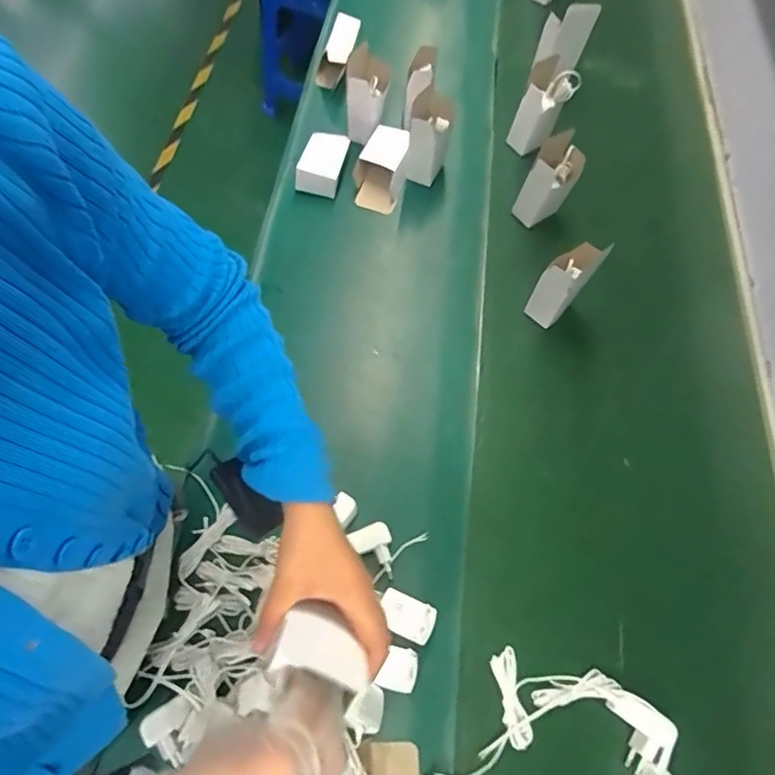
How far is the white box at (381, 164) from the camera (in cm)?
87.0
